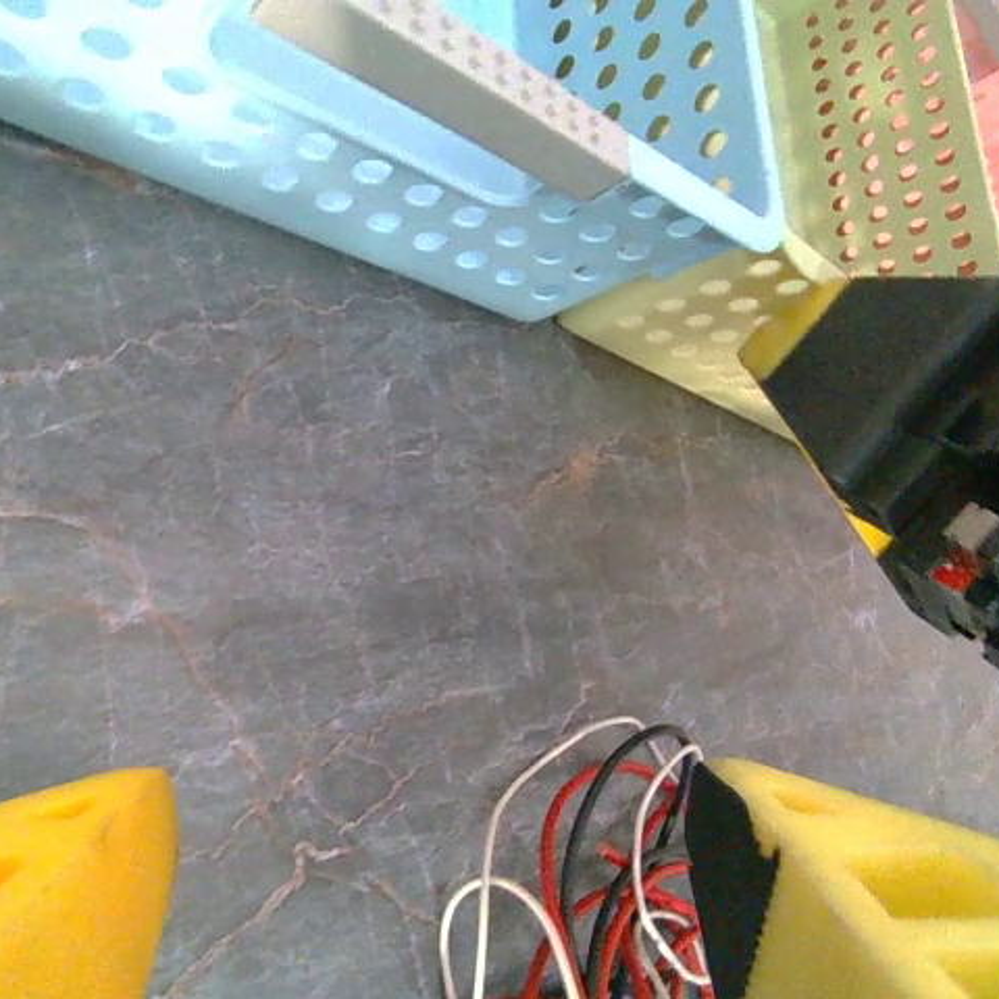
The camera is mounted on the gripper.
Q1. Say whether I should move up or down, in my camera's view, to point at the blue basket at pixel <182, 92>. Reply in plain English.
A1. Up from the camera's view.

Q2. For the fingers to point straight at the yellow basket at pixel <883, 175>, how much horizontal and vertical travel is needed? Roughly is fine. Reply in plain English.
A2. About 223 mm right and 42 mm up.

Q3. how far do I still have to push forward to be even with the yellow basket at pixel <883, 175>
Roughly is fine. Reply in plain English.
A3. Roughly 365 mm.

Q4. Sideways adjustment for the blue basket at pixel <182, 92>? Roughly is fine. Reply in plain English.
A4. Roughly 49 mm left.

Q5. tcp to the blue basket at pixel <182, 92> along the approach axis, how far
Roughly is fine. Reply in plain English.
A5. 107 mm ahead.

